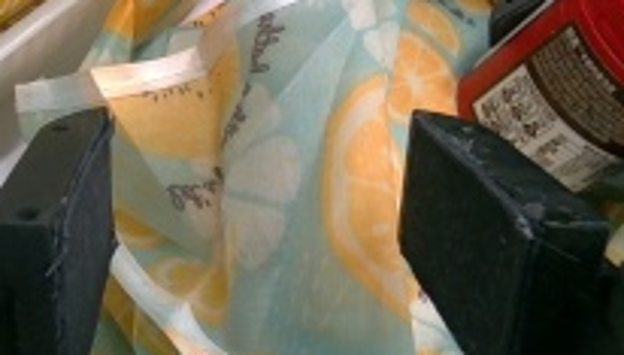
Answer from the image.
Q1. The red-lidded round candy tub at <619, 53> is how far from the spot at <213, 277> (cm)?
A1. around 13.8 cm

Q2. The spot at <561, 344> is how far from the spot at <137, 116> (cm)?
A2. around 9.2 cm

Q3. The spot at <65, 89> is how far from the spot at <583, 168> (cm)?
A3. around 16.9 cm

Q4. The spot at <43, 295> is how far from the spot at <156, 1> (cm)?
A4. around 12.7 cm

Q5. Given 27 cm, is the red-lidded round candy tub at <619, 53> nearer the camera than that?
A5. yes

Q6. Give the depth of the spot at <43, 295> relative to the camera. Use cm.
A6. around 7.0 cm

